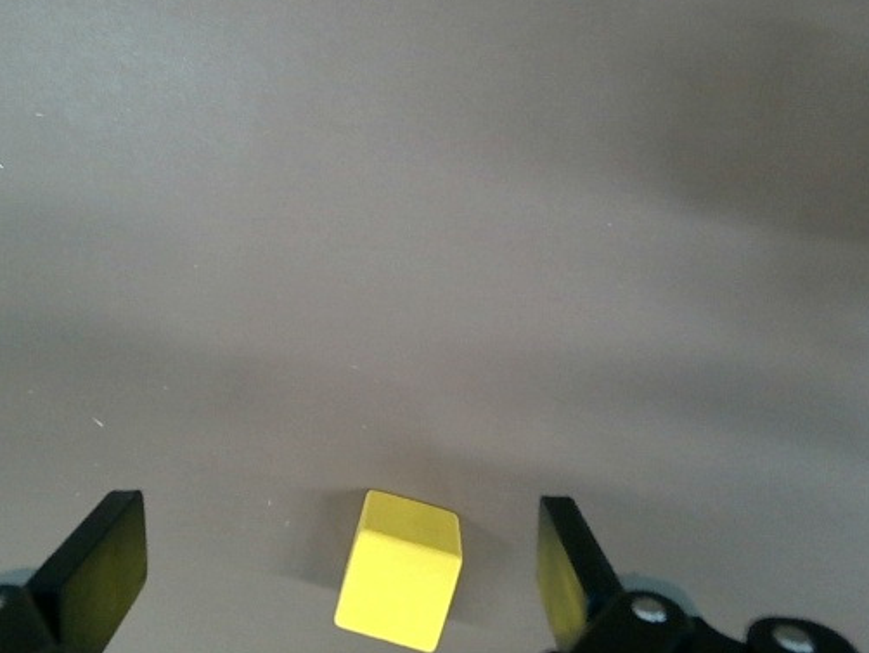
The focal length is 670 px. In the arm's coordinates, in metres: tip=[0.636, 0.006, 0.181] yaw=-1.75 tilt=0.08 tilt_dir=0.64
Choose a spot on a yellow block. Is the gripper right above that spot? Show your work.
Yellow block: pixel (405, 558)
Spot straight below the gripper: (389, 362)
Error right in the image ~ 0.009 m
Error up in the image ~ -0.081 m
Image right, in the arm's axes = (cos(yaw), sin(yaw)) = (cos(-1.75), sin(-1.75)) = (-0.178, -0.984)
Image up, in the arm's axes = (-sin(yaw), cos(yaw)) = (0.984, -0.178)
Move = error right * image right + error up * image up = 0.009 * (-0.178, -0.984) + (-0.081) * (0.984, -0.178) = (-0.081, 0.006) m
Goal = tip + move = (0.636, 0.006) + (-0.081, 0.006) = (0.555, 0.012) m
Distance to move = sqrt((-0.081)**2 + 0.006**2) = 0.081 m
Lined up (within 0.02 m)? 0.081 >= 0.02, so no
